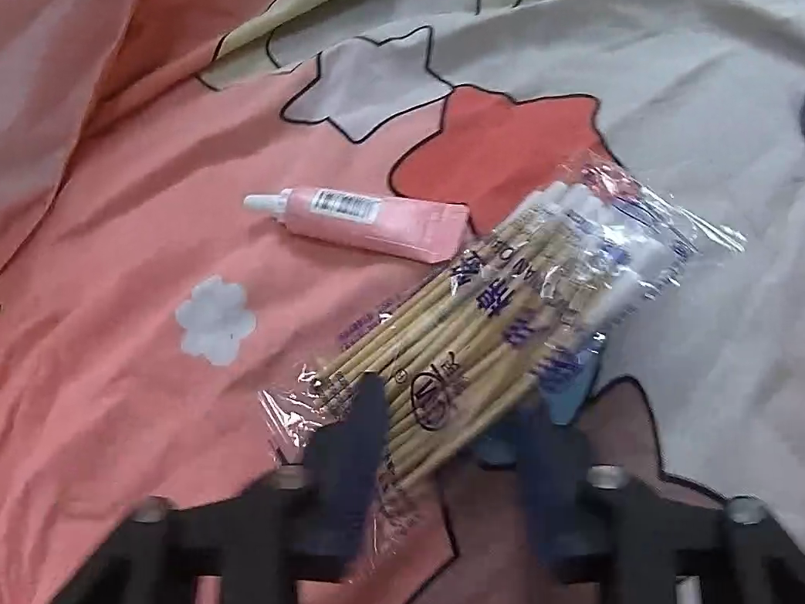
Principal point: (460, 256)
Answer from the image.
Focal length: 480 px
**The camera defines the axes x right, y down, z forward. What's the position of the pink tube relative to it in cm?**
[-2.3, -1.5, 14.5]

